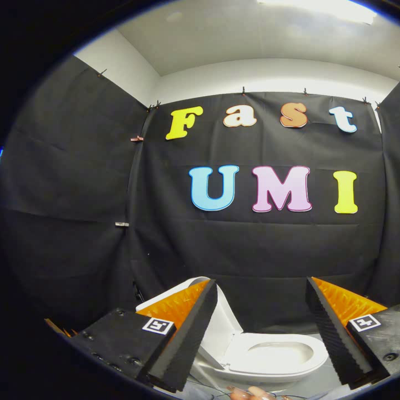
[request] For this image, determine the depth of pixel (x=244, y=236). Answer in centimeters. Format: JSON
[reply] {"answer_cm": 102}
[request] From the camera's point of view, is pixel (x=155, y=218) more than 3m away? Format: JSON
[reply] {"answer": false}
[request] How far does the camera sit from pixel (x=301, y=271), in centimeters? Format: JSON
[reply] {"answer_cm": 85}
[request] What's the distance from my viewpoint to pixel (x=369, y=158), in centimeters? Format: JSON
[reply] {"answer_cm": 82}
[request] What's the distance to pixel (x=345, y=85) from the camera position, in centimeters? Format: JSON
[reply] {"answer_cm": 105}
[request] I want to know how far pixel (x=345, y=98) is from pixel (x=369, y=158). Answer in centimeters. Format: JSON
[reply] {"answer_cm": 80}
